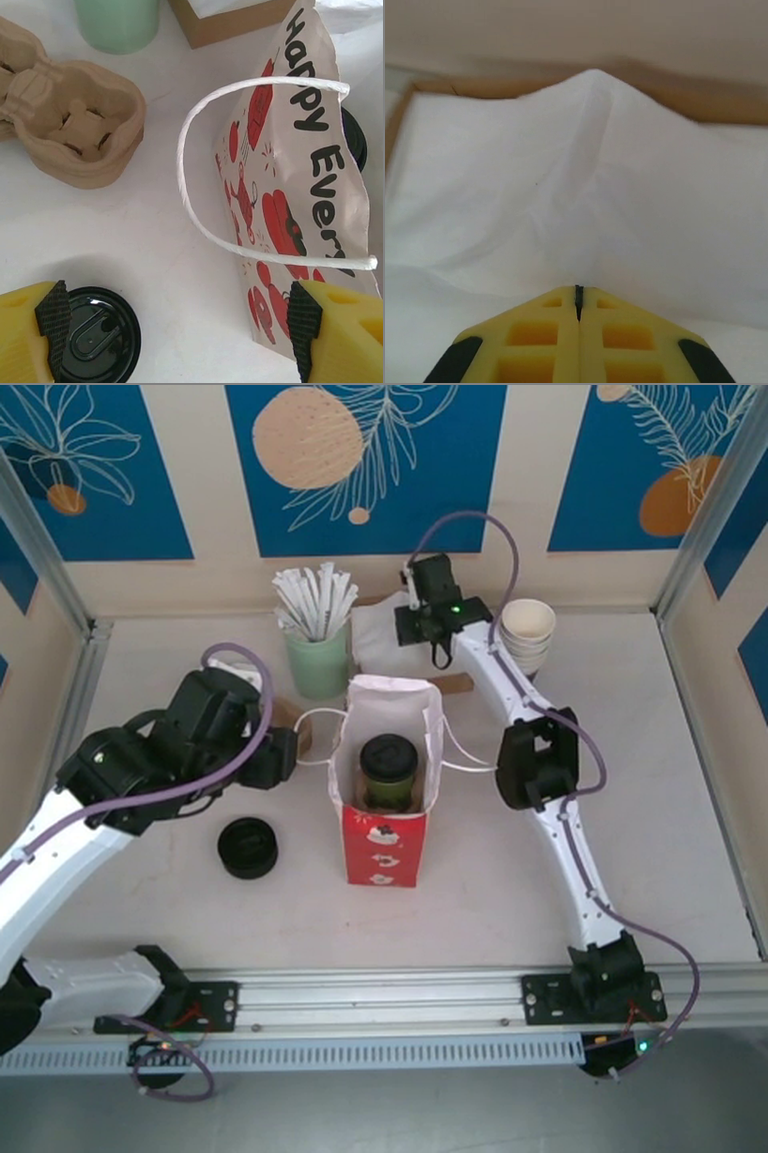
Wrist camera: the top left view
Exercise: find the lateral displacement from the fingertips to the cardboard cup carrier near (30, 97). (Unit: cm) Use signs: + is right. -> -13.3
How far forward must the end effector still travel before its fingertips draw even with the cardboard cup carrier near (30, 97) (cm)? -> 25.9
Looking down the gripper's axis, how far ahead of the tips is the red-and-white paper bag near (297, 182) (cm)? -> 9.8
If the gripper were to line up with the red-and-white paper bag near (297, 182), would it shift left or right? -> right
